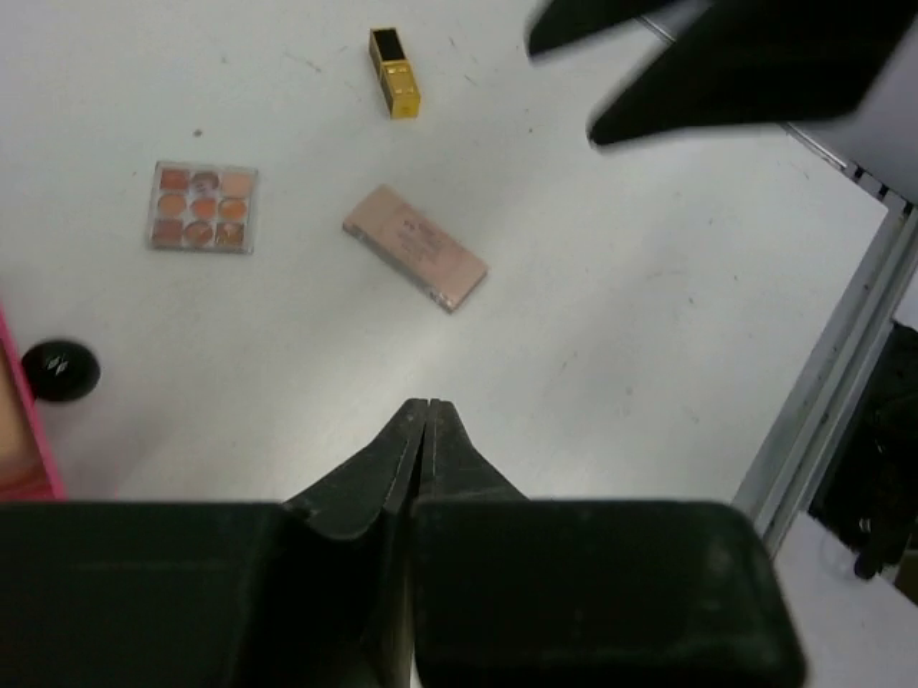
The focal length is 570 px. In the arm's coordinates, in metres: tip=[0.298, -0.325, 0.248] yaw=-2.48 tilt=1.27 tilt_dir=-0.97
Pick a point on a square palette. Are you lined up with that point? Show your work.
Square palette: at (202, 205)
Going straight down, the gripper lands at: (377, 506)
Error right in the image ~ -0.136 m
Error up in the image ~ 0.202 m
Image right, in the arm's axes = (cos(yaw), sin(yaw)) = (cos(-2.48), sin(-2.48)) = (-0.789, -0.614)
Image up, in the arm's axes = (-sin(yaw), cos(yaw)) = (0.614, -0.789)
Move = error right * image right + error up * image up = -0.136 * (-0.789, -0.614) + 0.202 * (0.614, -0.789) = (0.231, -0.076) m
Goal = tip + move = (0.298, -0.325) + (0.231, -0.076) = (0.529, -0.401) m
Length of the move = sqrt(0.231**2 + (-0.076)**2) = 0.243 m
Lined up (within 0.02 m)? 0.243 >= 0.02, so no
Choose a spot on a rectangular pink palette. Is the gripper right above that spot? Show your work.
Rectangular pink palette: at (415, 267)
Going straight down, the gripper lands at: (377, 506)
Error right in the image ~ 0.017 m
Error up in the image ~ 0.165 m
Image right, in the arm's axes = (cos(yaw), sin(yaw)) = (cos(-2.48), sin(-2.48)) = (-0.789, -0.614)
Image up, in the arm's axes = (-sin(yaw), cos(yaw)) = (0.614, -0.789)
Move = error right * image right + error up * image up = 0.017 * (-0.789, -0.614) + 0.165 * (0.614, -0.789) = (0.088, -0.141) m
Goal = tip + move = (0.298, -0.325) + (0.088, -0.141) = (0.386, -0.466) m
Length of the move = sqrt(0.088**2 + (-0.141)**2) = 0.166 m
Lined up (within 0.02 m)? 0.166 >= 0.02, so no
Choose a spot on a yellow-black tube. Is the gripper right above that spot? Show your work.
Yellow-black tube: at (393, 72)
Going straight down, the gripper lands at: (377, 506)
Error right in the image ~ -0.007 m, after correcting for the viewing angle (in raw pixels, the point is right of the landing spot)
Error up in the image ~ 0.329 m
Image right, in the arm's axes = (cos(yaw), sin(yaw)) = (cos(-2.48), sin(-2.48)) = (-0.789, -0.614)
Image up, in the arm's axes = (-sin(yaw), cos(yaw)) = (0.614, -0.789)
Move = error right * image right + error up * image up = -0.007 * (-0.789, -0.614) + 0.329 * (0.614, -0.789) = (0.208, -0.255) m
Goal = tip + move = (0.298, -0.325) + (0.208, -0.255) = (0.506, -0.580) m
Length of the move = sqrt(0.208**2 + (-0.255)**2) = 0.329 m
Lined up (within 0.02 m)? 0.329 >= 0.02, so no
